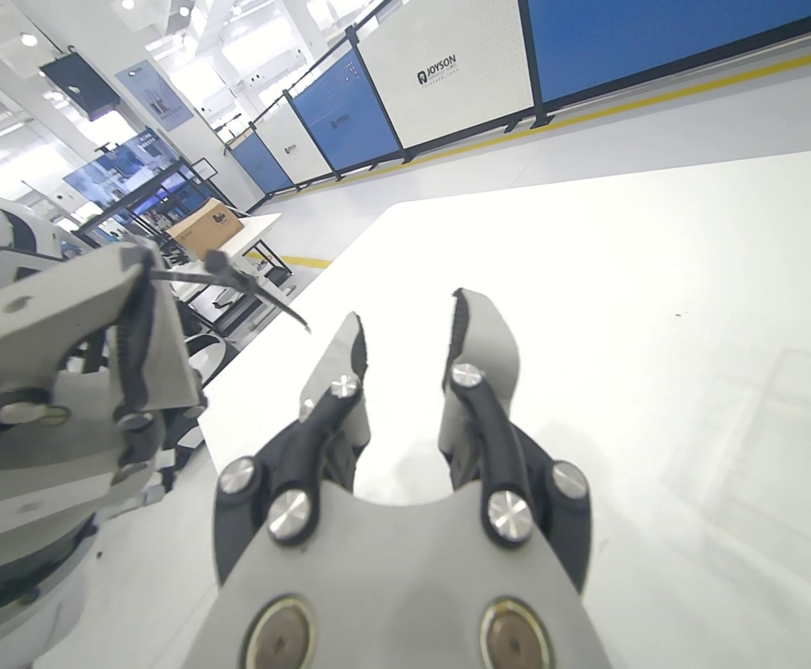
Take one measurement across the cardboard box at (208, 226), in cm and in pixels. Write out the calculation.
True size ≈ 30.0 cm
Edges: (183, 246), (230, 210)
Apparent size = √((230 - 183)² + (246 - 210)²) = 59 px
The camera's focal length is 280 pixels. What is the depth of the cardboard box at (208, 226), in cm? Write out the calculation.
Depth = focal length × true size / apparent size = 280 × 30.0 / 59 = 142.4 cm
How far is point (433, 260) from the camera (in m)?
0.43
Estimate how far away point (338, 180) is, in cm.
352.8
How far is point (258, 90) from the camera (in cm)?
419.0
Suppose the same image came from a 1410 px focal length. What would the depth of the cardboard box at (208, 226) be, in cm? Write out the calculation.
Depth = focal length × true size / apparent size = 1410 × 30.0 / 59 = 716.9 cm
